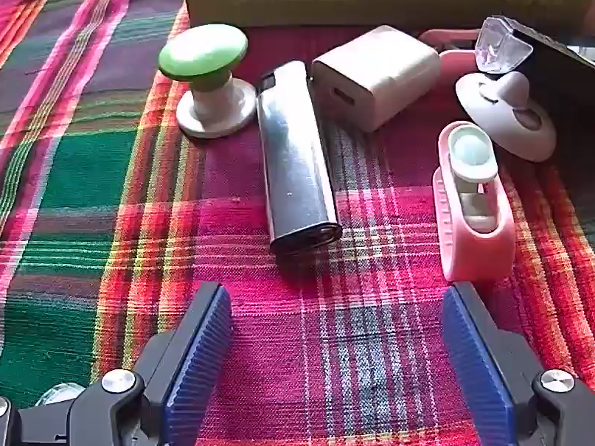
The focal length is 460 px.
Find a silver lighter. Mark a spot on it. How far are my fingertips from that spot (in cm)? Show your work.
Where the fingertips would meet: pixel (333, 294), depth ≈ 13.1 cm
Silver lighter: pixel (299, 202), depth ≈ 13.5 cm
Forward = object depth − fingertip depth = 13.5 − 13.1 = 0.4 cm
Right of the fingertips ≈ -1.0 cm
Down from the fingertips ≈ -2.7 cm
Straight-line distance = √(forward² + right² + down²) = √(0.4² + (-1.0)² + (-2.7)²) = 2.9 cm
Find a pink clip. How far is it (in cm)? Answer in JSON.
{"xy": [475, 225], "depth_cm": 11.8}
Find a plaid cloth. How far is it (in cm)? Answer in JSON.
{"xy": [17, 215], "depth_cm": 14.4}
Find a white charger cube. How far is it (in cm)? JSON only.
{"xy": [373, 75], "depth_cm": 15.7}
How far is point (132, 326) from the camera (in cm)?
11.9
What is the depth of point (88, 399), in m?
0.066
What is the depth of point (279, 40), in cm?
20.6
